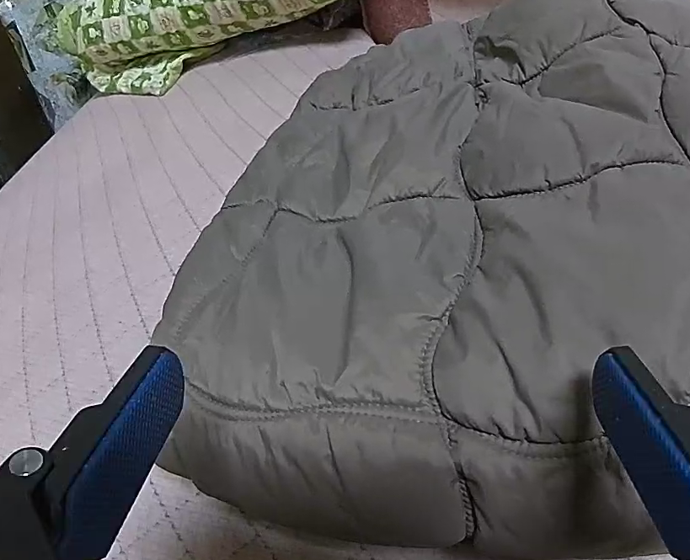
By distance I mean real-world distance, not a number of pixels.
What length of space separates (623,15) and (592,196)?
13.4 cm

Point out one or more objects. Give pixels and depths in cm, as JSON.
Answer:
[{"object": "pink bed", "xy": [55, 248], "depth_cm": 45.1}, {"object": "grey quilted coat", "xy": [604, 231], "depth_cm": 15.2}]

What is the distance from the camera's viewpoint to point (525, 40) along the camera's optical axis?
247mm

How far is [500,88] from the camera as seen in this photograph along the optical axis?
233 mm

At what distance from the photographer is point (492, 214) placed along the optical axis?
7.12 inches

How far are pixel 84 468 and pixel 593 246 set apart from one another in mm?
148

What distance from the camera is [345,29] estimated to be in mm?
716

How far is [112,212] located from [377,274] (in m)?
0.378

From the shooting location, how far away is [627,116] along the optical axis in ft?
0.601

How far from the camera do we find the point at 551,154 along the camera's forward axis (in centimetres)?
18.6

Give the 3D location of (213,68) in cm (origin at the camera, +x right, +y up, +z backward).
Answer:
(-19.9, 30.4, -70.4)

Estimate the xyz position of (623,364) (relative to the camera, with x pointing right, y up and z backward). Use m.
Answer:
(0.059, -0.020, -0.099)

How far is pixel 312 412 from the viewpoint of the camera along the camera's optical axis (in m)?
0.153

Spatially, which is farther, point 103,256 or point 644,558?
point 103,256

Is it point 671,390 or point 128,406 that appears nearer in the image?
point 128,406

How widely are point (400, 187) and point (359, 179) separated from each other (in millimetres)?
24

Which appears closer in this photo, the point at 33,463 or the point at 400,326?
the point at 33,463

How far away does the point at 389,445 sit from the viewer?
0.141 metres
